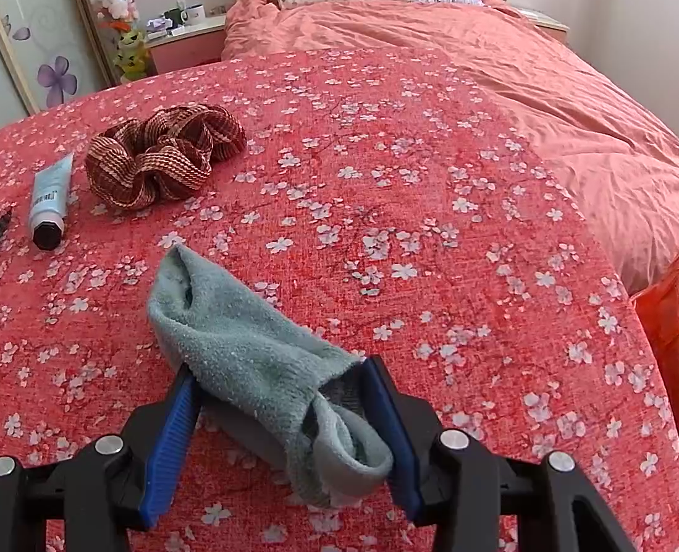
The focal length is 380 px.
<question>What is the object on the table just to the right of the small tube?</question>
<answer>A checked scrunchie</answer>
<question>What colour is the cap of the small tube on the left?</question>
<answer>Black</answer>
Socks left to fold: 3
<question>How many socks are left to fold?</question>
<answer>There are 3 socks left to fold.</answer>
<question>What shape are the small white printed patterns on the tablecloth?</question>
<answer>Flower-shaped</answer>
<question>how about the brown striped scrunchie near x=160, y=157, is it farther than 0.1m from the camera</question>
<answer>yep</answer>
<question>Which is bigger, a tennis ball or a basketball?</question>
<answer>A basketball is bigger than a tennis ball.</answer>
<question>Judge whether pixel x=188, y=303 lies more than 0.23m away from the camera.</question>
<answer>nope</answer>
